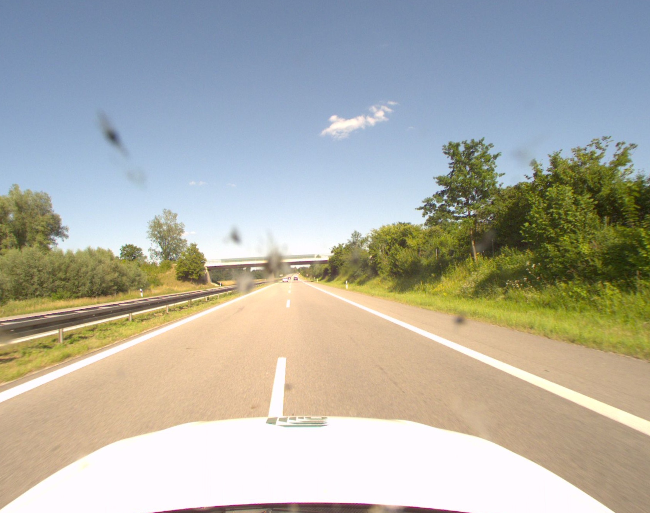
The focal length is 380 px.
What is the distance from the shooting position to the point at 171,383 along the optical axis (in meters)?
5.26

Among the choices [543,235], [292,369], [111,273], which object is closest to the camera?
[292,369]

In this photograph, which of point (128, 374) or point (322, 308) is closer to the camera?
point (128, 374)

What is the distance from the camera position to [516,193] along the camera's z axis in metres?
26.8

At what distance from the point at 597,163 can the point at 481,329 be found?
13463 millimetres

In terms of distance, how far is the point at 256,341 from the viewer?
28.7 ft

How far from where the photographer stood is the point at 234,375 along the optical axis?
563 centimetres

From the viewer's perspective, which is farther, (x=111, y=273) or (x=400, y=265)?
(x=111, y=273)

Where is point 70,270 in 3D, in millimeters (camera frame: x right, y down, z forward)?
(-36676, 1932, 50770)

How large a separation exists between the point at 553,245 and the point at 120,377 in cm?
1683

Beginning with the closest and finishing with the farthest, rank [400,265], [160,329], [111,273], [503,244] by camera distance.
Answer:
1. [160,329]
2. [503,244]
3. [400,265]
4. [111,273]

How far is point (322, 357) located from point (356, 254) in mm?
55204

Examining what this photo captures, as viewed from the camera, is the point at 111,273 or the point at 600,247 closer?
the point at 600,247

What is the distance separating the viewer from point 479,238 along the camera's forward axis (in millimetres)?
29731

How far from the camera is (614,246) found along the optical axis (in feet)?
46.4

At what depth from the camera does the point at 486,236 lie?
28.7 meters

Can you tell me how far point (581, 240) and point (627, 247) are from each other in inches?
69.4

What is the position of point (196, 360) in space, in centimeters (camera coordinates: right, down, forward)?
(-236, 189, 660)

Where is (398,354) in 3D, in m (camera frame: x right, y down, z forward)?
(1.36, 1.84, 7.19)

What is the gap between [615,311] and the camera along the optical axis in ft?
40.9

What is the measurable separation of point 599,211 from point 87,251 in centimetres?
6543

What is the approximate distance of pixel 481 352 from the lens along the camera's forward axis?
7353 mm

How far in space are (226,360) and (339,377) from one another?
231 cm
